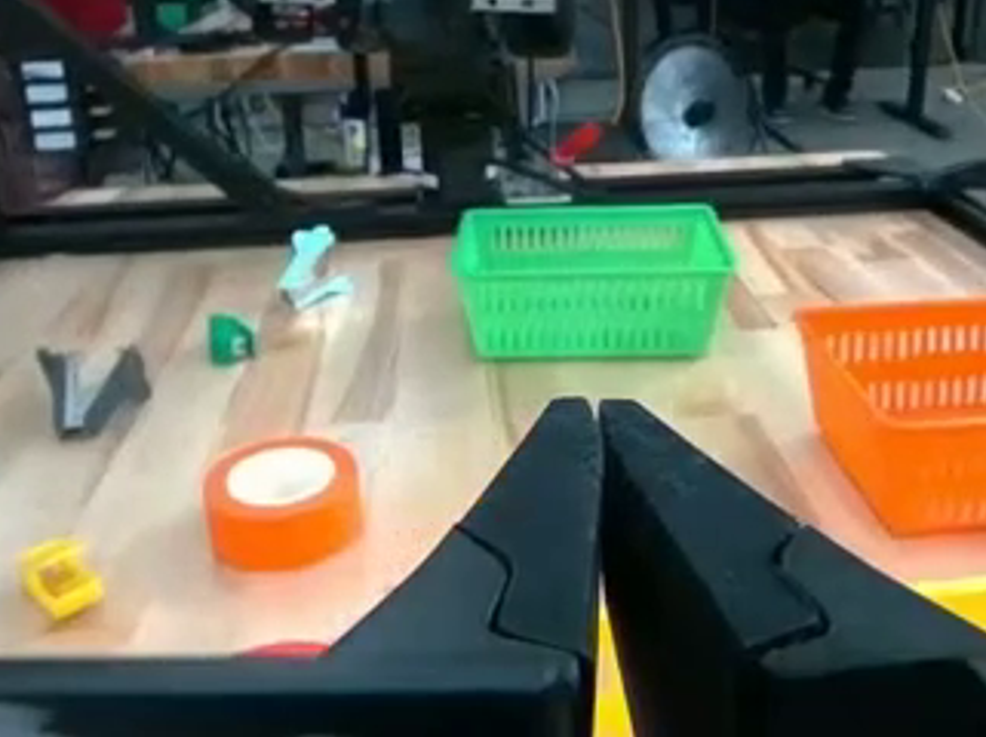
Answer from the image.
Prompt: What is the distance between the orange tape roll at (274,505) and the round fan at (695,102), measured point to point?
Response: Taking depth into account, the orange tape roll at (274,505) and the round fan at (695,102) are 132.6 inches apart.

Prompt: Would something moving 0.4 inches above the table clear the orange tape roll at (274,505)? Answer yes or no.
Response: no

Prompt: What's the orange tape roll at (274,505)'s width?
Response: Side to side, the width of the orange tape roll at (274,505) is about 2.4 inches.

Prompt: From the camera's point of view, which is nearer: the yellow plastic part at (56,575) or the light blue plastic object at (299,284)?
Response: In the comparison between the yellow plastic part at (56,575) and the light blue plastic object at (299,284), the closer to the camera is the yellow plastic part.

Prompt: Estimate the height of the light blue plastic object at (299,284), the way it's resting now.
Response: The light blue plastic object at (299,284) rises 0.8 inches from the table.

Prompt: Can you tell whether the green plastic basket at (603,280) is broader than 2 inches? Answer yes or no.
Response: yes

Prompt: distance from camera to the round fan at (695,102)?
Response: The distance between the lens and the round fan at (695,102) is 141.2 inches.

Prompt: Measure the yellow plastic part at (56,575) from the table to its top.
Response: The yellow plastic part at (56,575) rises 0.9 inches from the table.

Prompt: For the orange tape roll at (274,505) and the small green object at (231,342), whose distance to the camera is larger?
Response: Out of the orange tape roll at (274,505) and the small green object at (231,342), the one further from the camera is the small green object.

